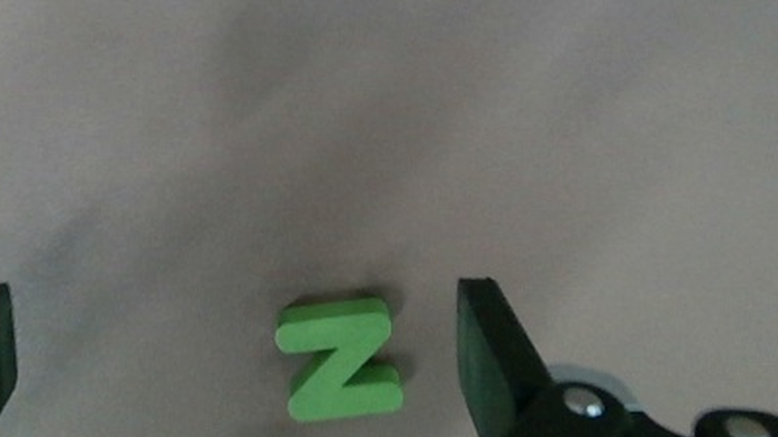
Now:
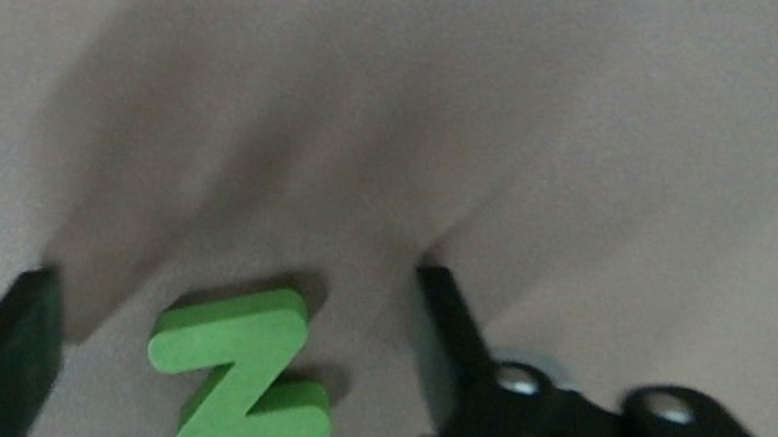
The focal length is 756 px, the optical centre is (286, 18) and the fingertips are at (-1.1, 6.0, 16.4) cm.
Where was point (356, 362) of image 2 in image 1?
[421, 352]
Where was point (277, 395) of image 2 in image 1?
[364, 373]
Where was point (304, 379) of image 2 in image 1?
[382, 363]
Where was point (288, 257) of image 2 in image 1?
[378, 273]
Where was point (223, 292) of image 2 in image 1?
[330, 296]
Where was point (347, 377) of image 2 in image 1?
[414, 363]
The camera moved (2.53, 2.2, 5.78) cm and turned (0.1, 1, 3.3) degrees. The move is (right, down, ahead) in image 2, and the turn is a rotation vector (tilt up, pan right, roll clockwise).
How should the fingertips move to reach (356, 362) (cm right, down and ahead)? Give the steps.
In image 1: (421, 352)
Lens distortion: small
Without the rotation = (421, 352) rotated by (-0.1, -1, -3.3) degrees = (426, 345)
Shift in x = 426 - 356 = 70 px
Pixels from centre = 426 - 286 = 140 px
Depth = (focal length * move right - pixels from centre * move ahead) / shift = (756 * 2.53 - 140 * 5.78) / 70 = (1912.68 - 809.2) / 70 = 1103.48 / 70 = 15.8 cm
Right of the camera = (x - centre x) * depth / focal length = (356 - 286) * 15.8 / 756 = 1.5 cm
Down from the camera = (y - centre y) * depth / focal length = (362 - 18) * 15.8 / 756 = 7.2 cm
Offset = (right, down, depth) - fingertips = (1.5, 7.2, 15.8) - (-1.1, 6.0, 16.4) = (2.6, 1.2, -0.6) cm
If I closed now, would that point be between the fingertips? maybe
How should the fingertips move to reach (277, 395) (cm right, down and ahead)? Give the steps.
In image 1: (364, 373)
Lens distortion: small
Without the rotation = (364, 373) rotated by (-0.1, -1, -3.3) degrees = (371, 369)
Shift in x = 371 - 277 = 94 px
Pixels from centre = 371 - 286 = 85 px
Depth = (focal length * move right - pixels from centre * move ahead) / shift = (756 * 2.53 - 85 * 5.78) / 94 = (1912.68 - 491.3) / 94 = 1421.38 / 94 = 15.1 cm
Right of the camera = (x - centre x) * depth / focal length = (277 - 286) * 15.1 / 756 = -0.2 cm
Down from the camera = (y - centre y) * depth / focal length = (395 - 18) * 15.1 / 756 = 7.5 cm
Offset = (right, down, depth) - fingertips = (-0.2, 7.5, 15.1) - (-1.1, 6.0, 16.4) = (0.9, 1.5, -1.3) cm
If I closed now, would that point be between the fingertips? maybe
